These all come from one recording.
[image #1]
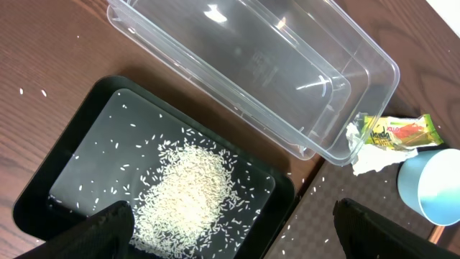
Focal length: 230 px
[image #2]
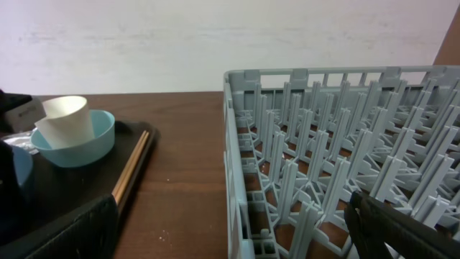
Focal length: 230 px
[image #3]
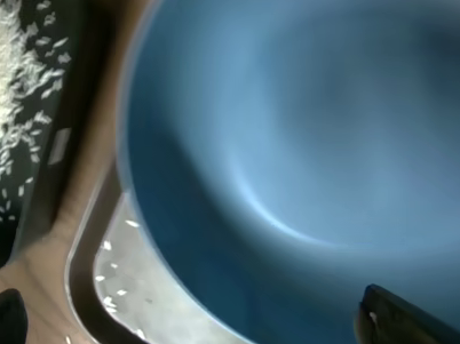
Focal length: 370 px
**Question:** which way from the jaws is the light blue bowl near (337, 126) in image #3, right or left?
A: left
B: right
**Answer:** B

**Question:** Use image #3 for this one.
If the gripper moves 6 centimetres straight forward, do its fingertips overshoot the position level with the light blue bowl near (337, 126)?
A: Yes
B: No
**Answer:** B

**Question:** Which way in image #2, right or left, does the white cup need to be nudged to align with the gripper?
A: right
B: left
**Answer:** A

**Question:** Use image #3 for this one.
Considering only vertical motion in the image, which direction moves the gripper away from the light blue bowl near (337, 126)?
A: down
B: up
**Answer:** A

